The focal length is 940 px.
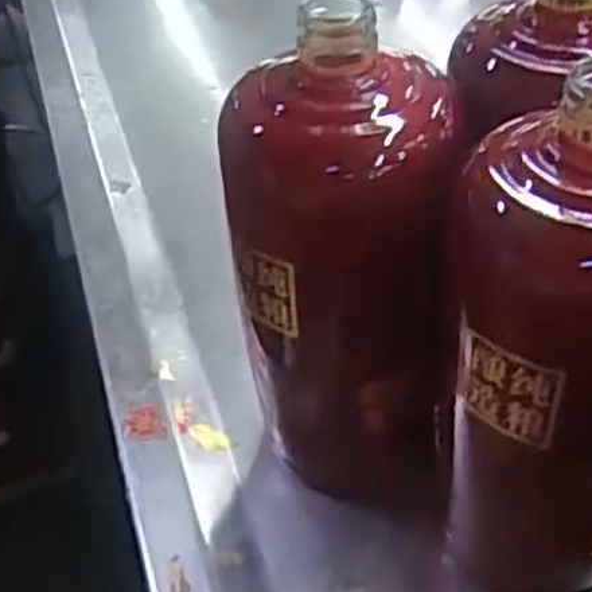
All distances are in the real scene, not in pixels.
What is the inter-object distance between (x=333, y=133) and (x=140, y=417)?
18.4cm

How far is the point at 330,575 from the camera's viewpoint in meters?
0.358

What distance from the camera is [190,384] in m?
0.436

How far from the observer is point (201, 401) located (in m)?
0.428

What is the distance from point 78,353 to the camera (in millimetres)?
1054

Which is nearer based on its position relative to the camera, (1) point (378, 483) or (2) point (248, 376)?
(1) point (378, 483)

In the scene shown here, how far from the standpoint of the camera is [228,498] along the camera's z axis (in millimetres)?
390

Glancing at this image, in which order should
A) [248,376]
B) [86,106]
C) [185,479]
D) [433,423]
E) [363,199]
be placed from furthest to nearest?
[86,106] > [248,376] > [185,479] > [433,423] > [363,199]

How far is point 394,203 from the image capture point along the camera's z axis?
1.002ft

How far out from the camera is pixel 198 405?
426 mm

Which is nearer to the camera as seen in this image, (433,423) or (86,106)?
(433,423)

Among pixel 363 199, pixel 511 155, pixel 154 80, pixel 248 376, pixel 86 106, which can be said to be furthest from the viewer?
pixel 154 80

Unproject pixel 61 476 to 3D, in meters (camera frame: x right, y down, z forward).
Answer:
(-0.281, 0.217, 1.159)

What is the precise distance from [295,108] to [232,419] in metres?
0.168

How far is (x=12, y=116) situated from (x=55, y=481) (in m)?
1.083

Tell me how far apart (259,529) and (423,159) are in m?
0.166

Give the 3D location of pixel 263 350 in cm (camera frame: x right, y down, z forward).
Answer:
(-1.5, 2.5, 43.5)

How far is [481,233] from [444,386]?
77 mm

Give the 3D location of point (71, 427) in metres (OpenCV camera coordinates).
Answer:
(-0.261, 0.153, 1.125)

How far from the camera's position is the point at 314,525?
375mm

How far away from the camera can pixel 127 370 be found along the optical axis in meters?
0.448

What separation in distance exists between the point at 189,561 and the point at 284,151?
162 mm

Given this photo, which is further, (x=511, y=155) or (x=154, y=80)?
(x=154, y=80)
